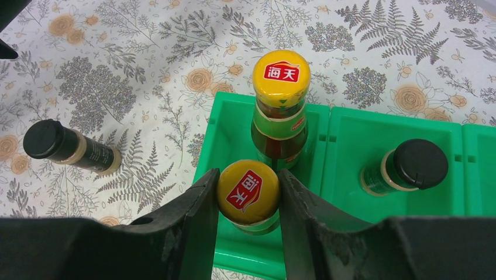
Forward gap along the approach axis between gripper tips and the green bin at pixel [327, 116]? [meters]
0.098 meters
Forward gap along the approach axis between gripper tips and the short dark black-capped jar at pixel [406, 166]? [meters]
0.032 meters
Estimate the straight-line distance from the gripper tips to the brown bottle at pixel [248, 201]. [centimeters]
3.5 centimeters
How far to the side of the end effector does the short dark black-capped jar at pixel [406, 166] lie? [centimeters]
12.5 centimeters right
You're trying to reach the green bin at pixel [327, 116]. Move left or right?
right
